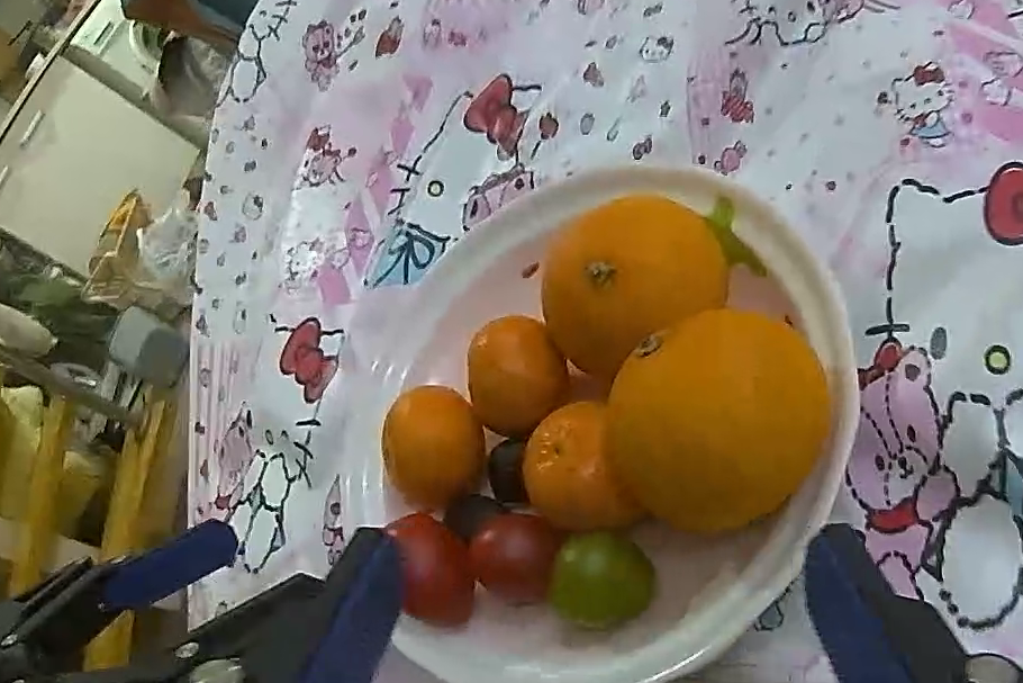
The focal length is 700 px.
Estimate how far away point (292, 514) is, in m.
0.302
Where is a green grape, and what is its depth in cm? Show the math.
Pixel: (603, 589)
Edges: (549, 581), (655, 581)
Size in the image = 655 - 549 = 106 px
True size ≈ 3.2 cm
Depth = focal length * true size / size in the image = 700 * 3.2 / 106 = 21.1 cm
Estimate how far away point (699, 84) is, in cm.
26.4
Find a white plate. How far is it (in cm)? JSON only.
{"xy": [809, 284], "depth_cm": 20.5}
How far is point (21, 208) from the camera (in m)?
1.662
